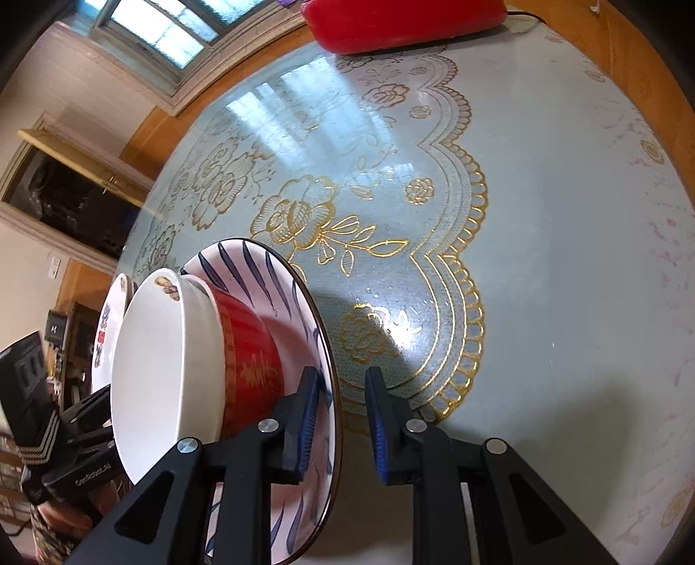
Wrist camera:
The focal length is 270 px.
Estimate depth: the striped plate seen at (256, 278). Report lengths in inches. Its depth is about 5.6 inches.
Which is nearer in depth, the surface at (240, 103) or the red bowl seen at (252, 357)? The red bowl seen at (252, 357) is closer.
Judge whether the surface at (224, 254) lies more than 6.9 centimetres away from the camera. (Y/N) Y
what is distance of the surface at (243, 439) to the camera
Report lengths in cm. Looks like 6.9 centimetres.
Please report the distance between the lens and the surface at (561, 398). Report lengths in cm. Approximately 8.3 centimetres.
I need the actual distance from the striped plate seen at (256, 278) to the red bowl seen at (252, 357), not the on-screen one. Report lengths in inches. It's about 2.1 inches.
